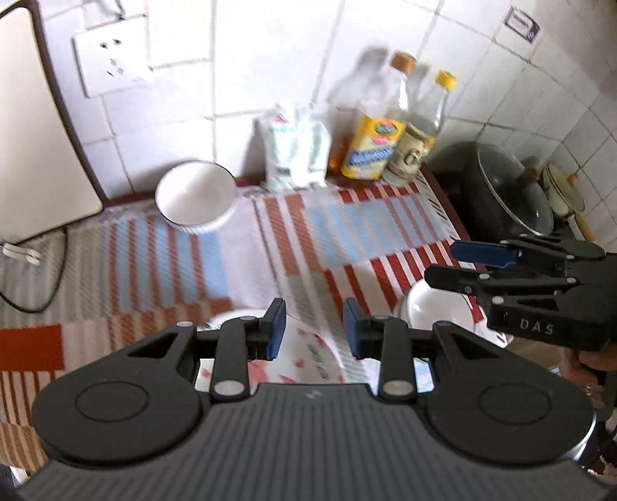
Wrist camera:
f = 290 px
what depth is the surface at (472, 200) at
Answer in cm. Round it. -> 52 cm
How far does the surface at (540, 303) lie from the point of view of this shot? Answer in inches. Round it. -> 5 in
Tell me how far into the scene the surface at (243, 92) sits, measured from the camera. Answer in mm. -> 344 mm
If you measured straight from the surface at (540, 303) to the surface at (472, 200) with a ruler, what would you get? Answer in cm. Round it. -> 46 cm
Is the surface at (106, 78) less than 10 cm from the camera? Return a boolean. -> false
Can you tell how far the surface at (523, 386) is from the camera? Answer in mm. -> 49 mm
